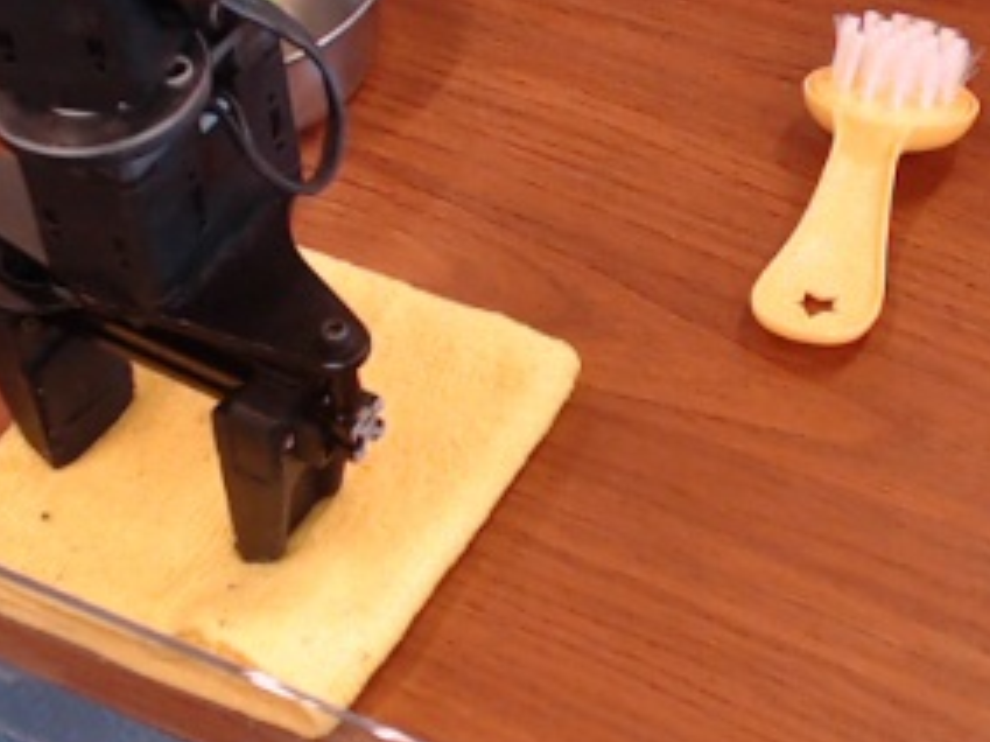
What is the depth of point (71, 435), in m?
0.451
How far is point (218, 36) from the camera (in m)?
0.381
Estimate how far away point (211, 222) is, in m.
0.398
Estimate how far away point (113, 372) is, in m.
0.456
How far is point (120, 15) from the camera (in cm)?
35.1
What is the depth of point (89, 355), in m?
0.446
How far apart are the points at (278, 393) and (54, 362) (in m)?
0.066
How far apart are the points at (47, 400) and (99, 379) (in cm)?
1.6
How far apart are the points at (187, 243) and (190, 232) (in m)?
0.002
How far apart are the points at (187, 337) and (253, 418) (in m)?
0.029
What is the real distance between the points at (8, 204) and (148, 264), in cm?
4.7
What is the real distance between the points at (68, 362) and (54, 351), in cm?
0.6
